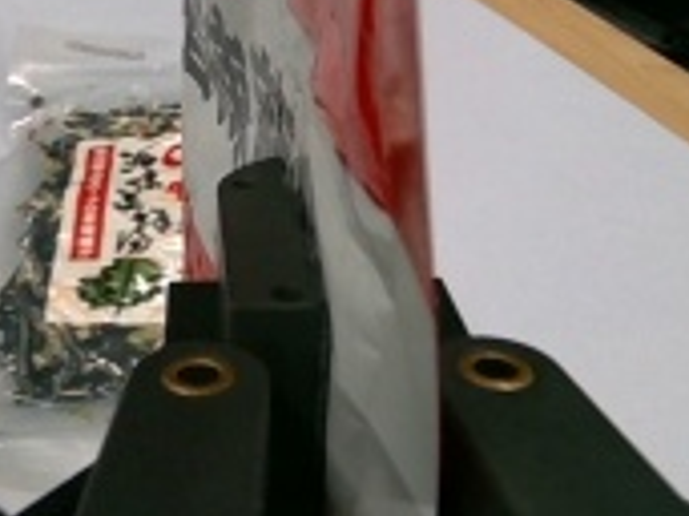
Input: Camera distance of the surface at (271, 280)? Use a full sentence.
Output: The distance between the lens and the surface at (271, 280) is 0.080 m.
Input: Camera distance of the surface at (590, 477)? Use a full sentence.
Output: The distance between the lens and the surface at (590, 477) is 0.065 m.
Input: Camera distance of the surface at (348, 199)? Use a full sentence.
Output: The distance between the lens and the surface at (348, 199) is 0.071 m.
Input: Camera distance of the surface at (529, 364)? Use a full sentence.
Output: The distance between the lens and the surface at (529, 364) is 0.078 m.
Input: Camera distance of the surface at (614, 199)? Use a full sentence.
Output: The distance between the lens and the surface at (614, 199) is 0.429 m.
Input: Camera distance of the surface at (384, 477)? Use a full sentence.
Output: The distance between the lens and the surface at (384, 477) is 0.072 m.
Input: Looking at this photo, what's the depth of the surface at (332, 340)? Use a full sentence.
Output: From the lens, the surface at (332, 340) is about 0.077 m away.
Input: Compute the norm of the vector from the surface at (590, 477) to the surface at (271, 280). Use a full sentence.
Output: Measured point to point, the surface at (590, 477) and the surface at (271, 280) are 0.031 m apart.
